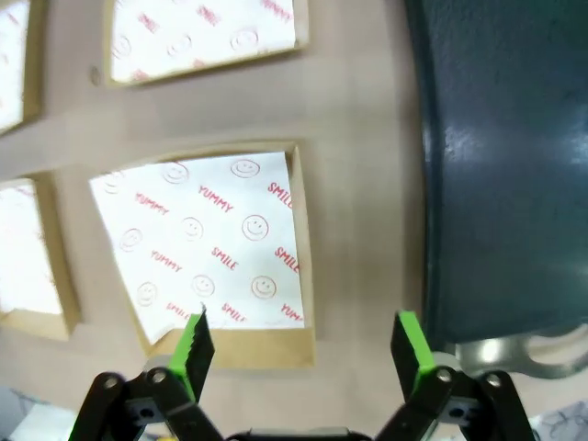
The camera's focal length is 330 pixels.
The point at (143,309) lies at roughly 22.4 cm from the camera.
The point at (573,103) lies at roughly 16.9 cm from the camera.
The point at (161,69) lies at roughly 19.1 cm from the camera.
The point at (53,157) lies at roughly 21.9 cm from the camera.
